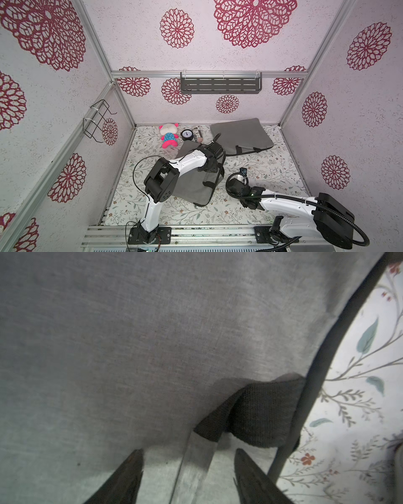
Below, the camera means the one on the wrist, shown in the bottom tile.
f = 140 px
Input: The grey strap located at column 196, row 461 and the spot at pixel column 351, row 441: which is further from the camera?
Output: The spot at pixel column 351, row 441.
Input: Distance from the spot at pixel column 147, row 490 to the grey strap located at column 196, row 461?
Output: ~0.044 m.
Input: Between the spot at pixel column 257, row 298 and the spot at pixel column 147, row 490, which is further from where the shot was taken?
Output: The spot at pixel column 147, row 490.
Input: distance from camera to the spot at pixel column 183, row 290?
Output: ~0.081 m.
Input: What is the Euclidean distance between the spot at pixel column 183, row 290 and the spot at pixel column 82, row 263?
Output: ~0.055 m.
Input: I'm checking: the spot at pixel column 114, row 455 further than 0.07 m from the camera? Return a boolean.
Output: True
